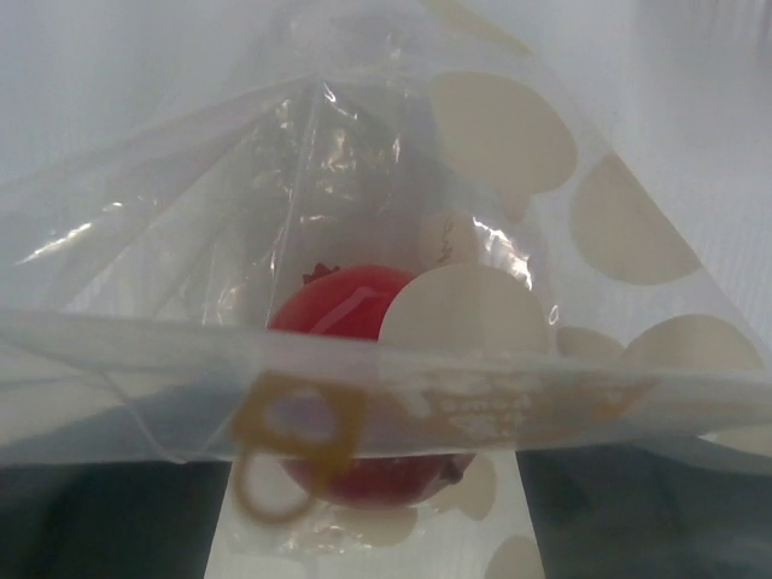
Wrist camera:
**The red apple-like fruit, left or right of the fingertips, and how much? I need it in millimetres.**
Left: 9 millimetres.

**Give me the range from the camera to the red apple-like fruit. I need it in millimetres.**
About 134 millimetres.

